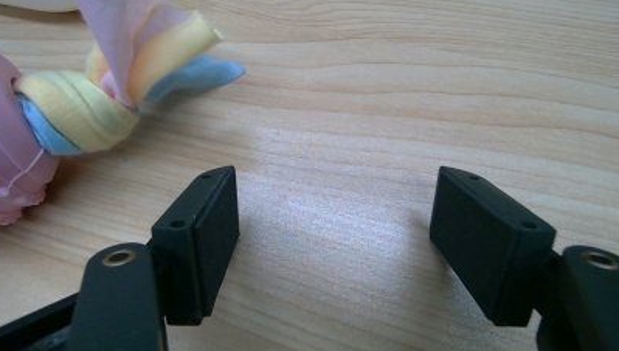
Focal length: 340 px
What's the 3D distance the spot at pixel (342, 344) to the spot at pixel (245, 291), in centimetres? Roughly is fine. 3cm
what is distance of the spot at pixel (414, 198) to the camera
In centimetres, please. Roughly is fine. 11cm
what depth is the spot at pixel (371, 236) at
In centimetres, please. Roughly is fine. 11cm
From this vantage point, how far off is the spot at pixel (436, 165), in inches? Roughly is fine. 5in
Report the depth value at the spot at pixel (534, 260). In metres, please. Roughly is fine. 0.06m
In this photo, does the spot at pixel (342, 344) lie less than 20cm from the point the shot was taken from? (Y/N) Y
